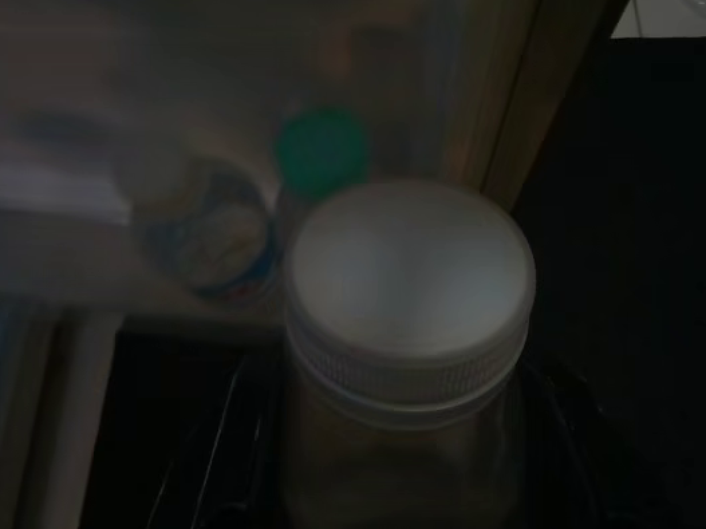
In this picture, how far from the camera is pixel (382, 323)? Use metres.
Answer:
That's 0.067 m.
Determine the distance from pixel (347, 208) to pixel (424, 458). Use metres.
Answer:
~0.037 m
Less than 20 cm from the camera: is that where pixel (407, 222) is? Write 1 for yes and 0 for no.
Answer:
1
